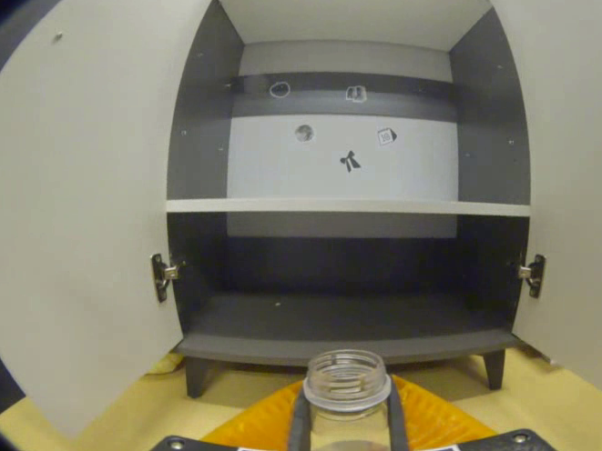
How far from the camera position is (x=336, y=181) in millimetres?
612

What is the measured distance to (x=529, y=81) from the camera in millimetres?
267

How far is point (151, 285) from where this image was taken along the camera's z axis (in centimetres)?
30.4

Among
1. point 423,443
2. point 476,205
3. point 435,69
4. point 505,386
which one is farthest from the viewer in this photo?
point 435,69

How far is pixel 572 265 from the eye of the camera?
0.701ft

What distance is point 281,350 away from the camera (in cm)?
34.9

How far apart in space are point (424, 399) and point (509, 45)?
54.4 centimetres

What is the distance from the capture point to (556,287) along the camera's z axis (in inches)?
9.26

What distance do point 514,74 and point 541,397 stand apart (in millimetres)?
611

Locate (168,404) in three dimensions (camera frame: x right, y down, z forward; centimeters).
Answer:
(-23.4, 32.5, 35.9)

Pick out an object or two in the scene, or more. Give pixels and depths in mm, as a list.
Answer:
- open cabinet (346, 331): 399 mm

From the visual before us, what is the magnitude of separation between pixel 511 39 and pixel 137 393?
0.924m

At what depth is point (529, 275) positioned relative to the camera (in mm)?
285

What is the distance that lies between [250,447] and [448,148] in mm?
681

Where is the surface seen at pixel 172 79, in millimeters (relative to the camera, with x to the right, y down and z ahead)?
(-175, -213, 309)

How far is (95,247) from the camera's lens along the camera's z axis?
21.5 centimetres

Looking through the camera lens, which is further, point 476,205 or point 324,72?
point 324,72

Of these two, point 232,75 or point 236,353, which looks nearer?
point 236,353
